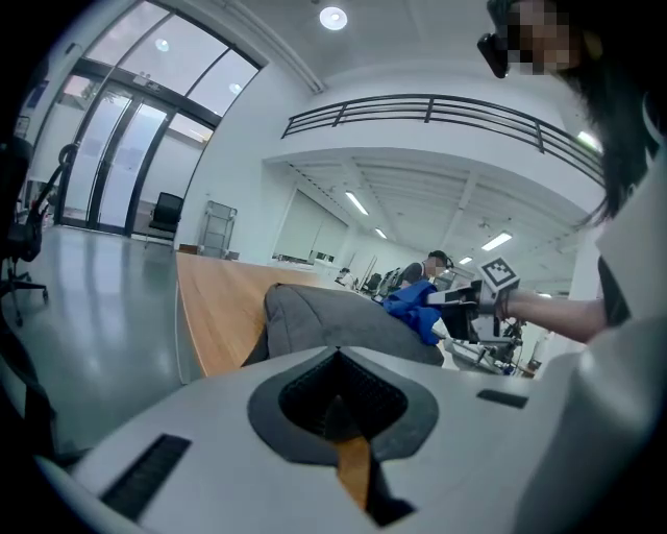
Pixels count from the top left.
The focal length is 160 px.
farthest of pixel [254, 178] and pixel [345, 143]:
pixel [254, 178]
pixel [473, 246] depth:
3.61 meters
true distance pixel [456, 214] to pixel [479, 239]:
1.51 meters
pixel [345, 143] ↔ pixel [238, 329] distance:
2.53 meters
viewer distance to pixel [479, 239]:
3.06 meters
